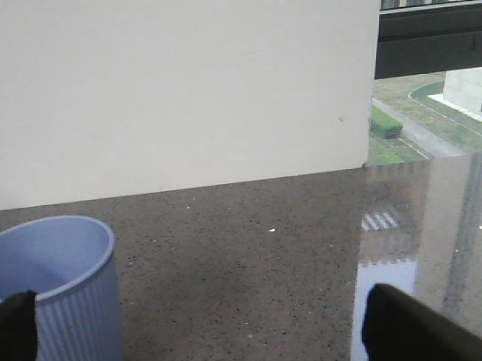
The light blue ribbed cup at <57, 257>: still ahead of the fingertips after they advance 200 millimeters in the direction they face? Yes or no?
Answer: no
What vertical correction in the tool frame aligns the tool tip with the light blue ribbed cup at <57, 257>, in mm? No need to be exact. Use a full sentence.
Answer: The gripper's vertical error to the light blue ribbed cup at <57, 257>, expressed in its own frame, is 62 millimeters down.
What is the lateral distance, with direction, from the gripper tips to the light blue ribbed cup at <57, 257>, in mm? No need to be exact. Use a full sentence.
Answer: The horizontal offset in the image from the tool tip to the light blue ribbed cup at <57, 257> is 93 millimeters left.
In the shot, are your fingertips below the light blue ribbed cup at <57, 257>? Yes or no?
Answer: Yes.
